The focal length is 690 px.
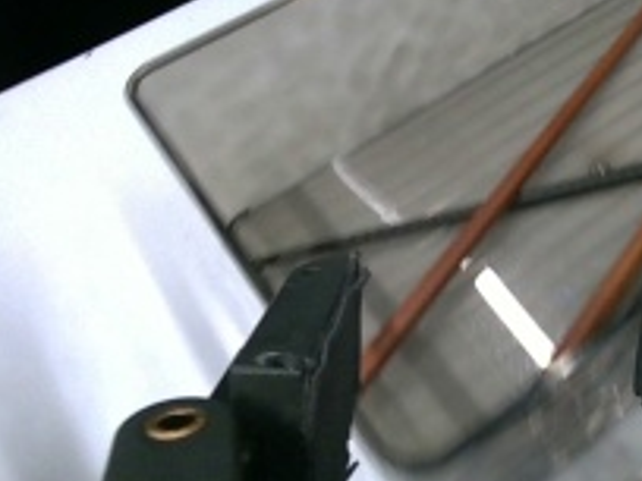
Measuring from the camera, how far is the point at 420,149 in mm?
276

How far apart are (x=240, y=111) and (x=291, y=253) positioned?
0.053 meters

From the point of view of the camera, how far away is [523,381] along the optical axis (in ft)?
0.672

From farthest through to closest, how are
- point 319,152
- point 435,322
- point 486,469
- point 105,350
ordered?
point 319,152 → point 105,350 → point 435,322 → point 486,469

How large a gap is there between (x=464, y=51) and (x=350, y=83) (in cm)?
5.4

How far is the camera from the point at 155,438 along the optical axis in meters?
0.068

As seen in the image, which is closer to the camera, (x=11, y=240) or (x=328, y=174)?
(x=328, y=174)

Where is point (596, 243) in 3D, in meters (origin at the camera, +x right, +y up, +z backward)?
(0.096, -0.001, -0.226)

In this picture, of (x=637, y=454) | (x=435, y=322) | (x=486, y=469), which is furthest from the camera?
(x=435, y=322)

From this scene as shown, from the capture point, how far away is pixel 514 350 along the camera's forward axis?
212mm

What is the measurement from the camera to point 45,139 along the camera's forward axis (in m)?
0.335

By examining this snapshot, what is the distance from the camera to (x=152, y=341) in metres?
0.254

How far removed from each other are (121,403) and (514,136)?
6.89 inches

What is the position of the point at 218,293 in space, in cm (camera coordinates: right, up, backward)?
(-3.6, -2.0, -25.9)

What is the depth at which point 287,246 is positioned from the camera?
0.862ft

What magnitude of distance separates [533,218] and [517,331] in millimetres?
47

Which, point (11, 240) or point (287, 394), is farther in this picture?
point (11, 240)

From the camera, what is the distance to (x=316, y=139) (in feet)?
0.893

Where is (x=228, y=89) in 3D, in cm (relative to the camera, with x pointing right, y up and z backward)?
(-3.0, 5.1, -24.0)

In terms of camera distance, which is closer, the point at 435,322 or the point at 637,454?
the point at 637,454

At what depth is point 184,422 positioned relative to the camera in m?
0.070

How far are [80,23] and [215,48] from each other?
0.202m

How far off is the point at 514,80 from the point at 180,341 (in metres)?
0.171
